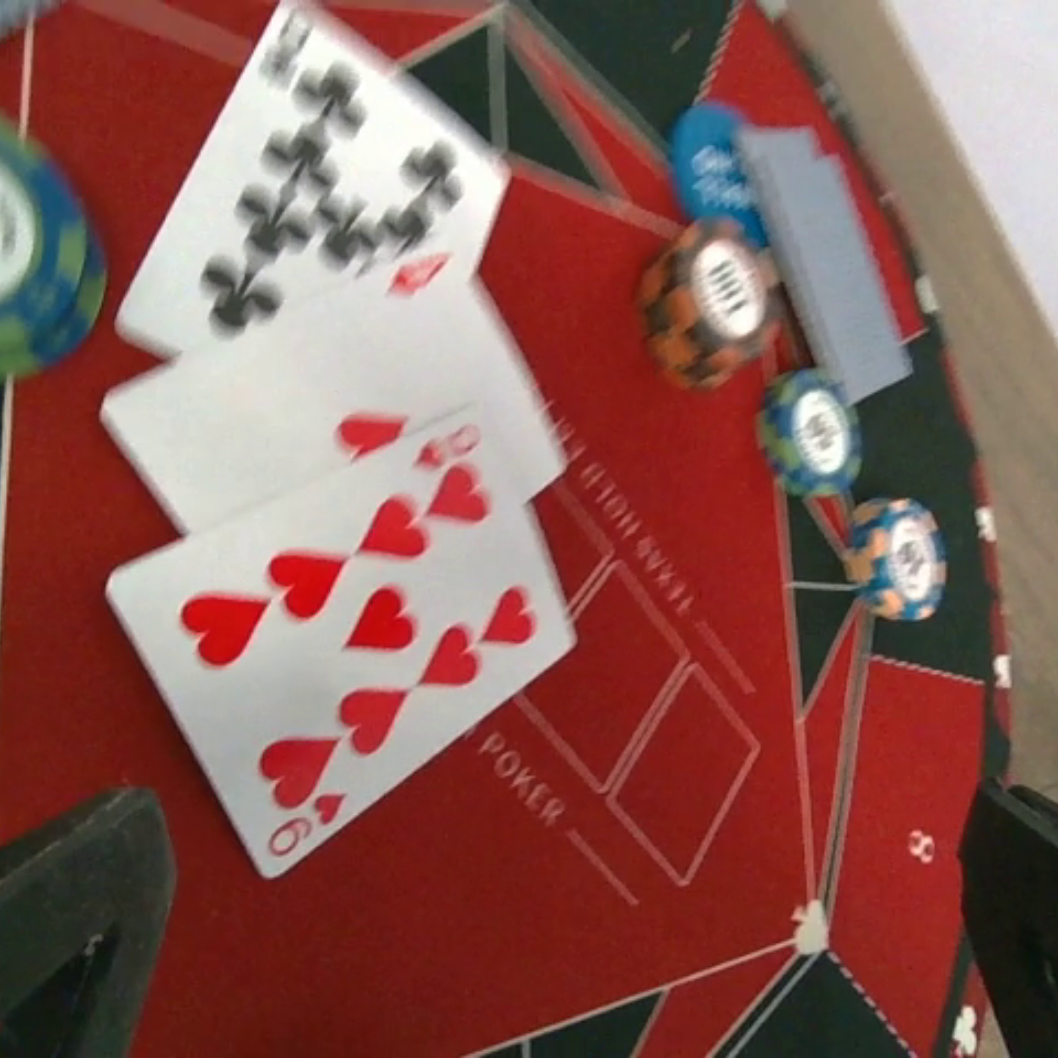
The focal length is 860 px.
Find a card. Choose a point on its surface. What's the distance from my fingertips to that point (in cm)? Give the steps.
Where the fingertips would meet: at (563, 839), depth ≈ 9.5 cm
Card: at (325, 638), depth ≈ 16.4 cm
Ahead = object depth - fingertip depth = 16.4 - 9.5 = 6.9 cm
Right of the fingertips ≈ -4.4 cm
Down from the fingertips ≈ -1.4 cm
Total distance = √(ahead² + right² + down²) = √(6.9² + (-4.4)² + (-1.4)²) = 8.3 cm
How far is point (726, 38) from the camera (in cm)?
28.2
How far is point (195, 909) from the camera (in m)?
0.146
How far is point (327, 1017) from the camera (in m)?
0.157
